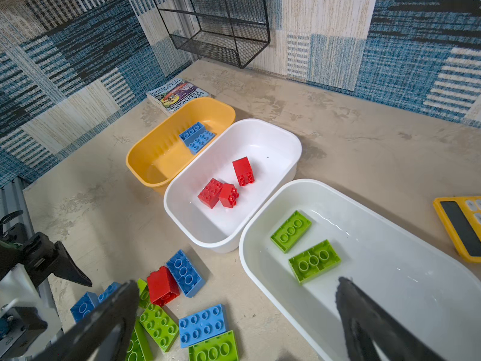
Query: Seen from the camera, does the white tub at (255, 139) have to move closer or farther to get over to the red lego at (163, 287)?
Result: closer
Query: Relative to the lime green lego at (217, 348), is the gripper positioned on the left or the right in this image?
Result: right
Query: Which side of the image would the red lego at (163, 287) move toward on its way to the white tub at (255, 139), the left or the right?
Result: right
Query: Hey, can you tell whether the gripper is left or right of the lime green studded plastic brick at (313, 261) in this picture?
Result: left
